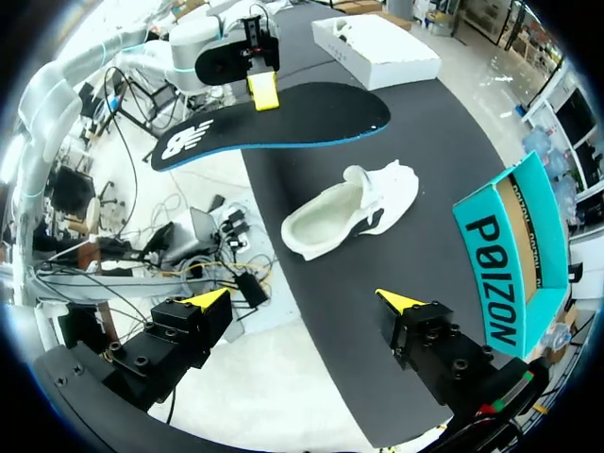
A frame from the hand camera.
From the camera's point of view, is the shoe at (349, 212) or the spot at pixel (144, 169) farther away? The spot at pixel (144, 169).
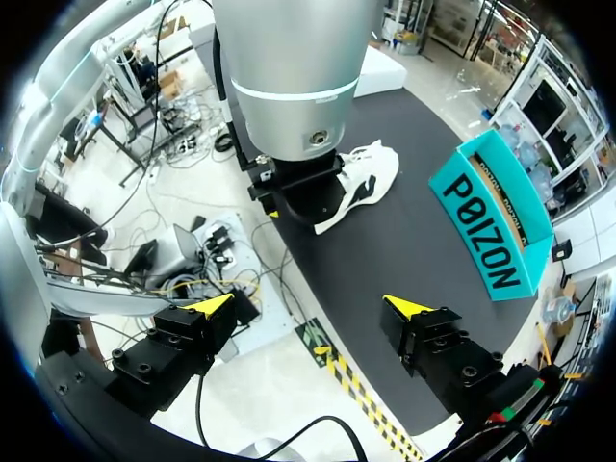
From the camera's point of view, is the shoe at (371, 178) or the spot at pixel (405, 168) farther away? The spot at pixel (405, 168).
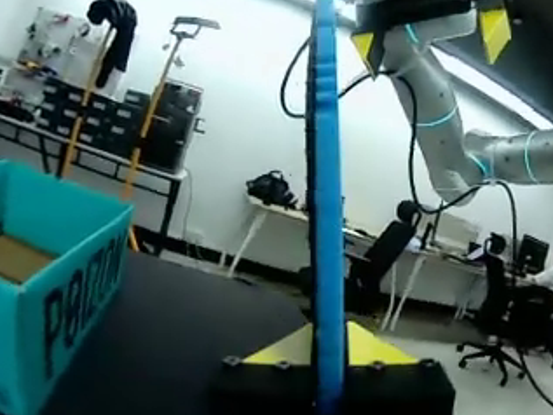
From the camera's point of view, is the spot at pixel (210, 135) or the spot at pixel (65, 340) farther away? The spot at pixel (210, 135).
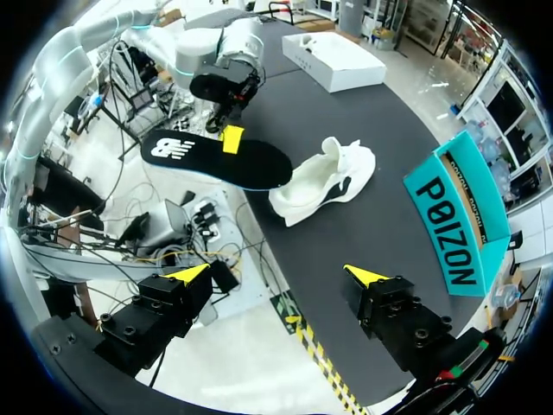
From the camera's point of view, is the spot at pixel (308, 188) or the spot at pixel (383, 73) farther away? The spot at pixel (383, 73).
